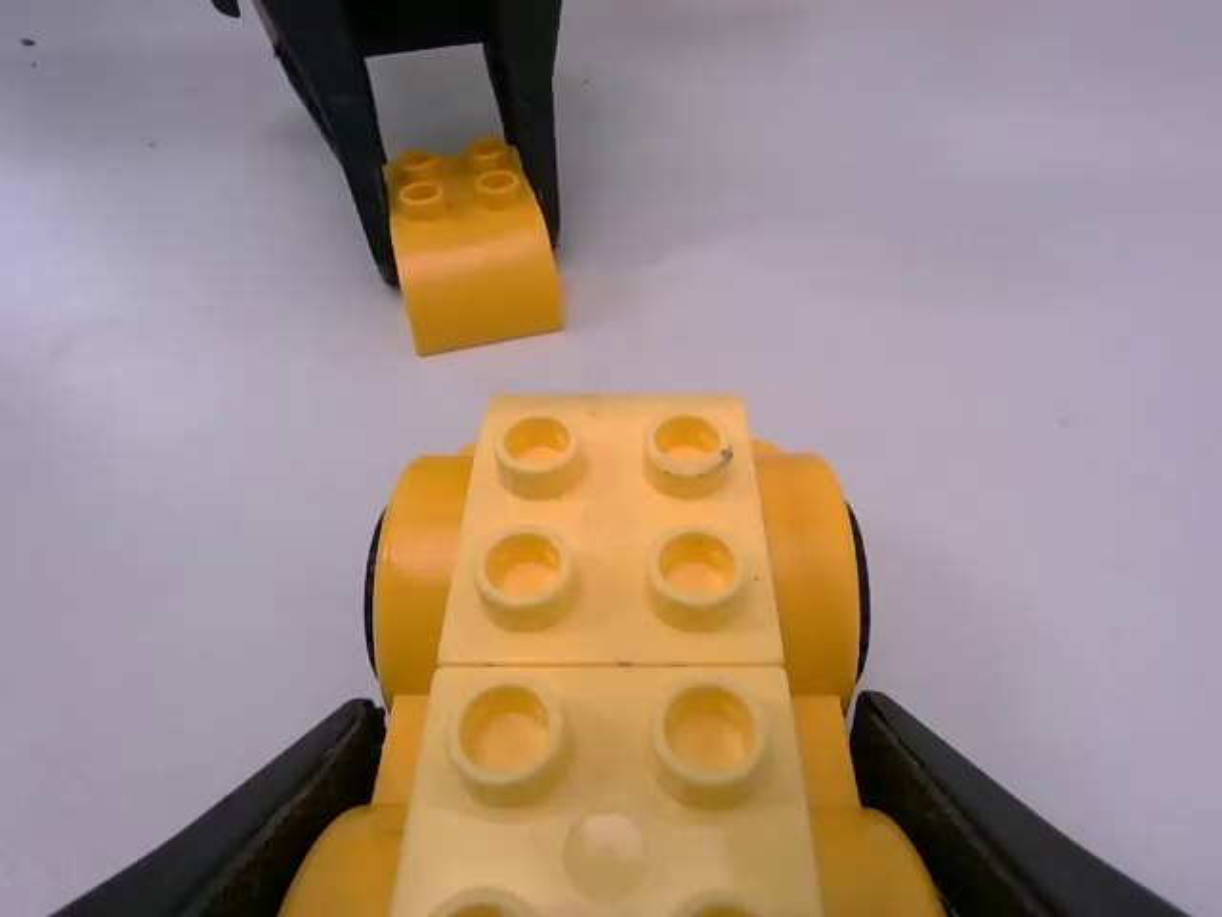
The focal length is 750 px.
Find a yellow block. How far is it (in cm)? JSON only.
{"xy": [468, 234], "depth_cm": 15.5}
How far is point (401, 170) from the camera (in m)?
0.167
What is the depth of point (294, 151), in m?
0.226
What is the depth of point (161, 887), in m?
0.055
